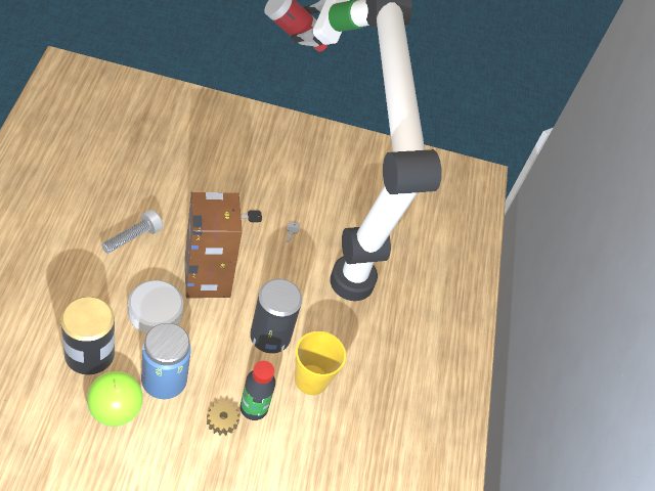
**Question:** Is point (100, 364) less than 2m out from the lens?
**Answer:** yes

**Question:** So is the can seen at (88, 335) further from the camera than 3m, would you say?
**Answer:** no

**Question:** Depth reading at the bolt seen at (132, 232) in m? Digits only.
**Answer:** 1.48

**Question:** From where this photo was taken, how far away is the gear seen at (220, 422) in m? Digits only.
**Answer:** 1.32

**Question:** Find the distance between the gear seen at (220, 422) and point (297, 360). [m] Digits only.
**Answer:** 0.14

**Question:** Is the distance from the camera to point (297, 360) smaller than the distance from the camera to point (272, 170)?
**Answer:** yes

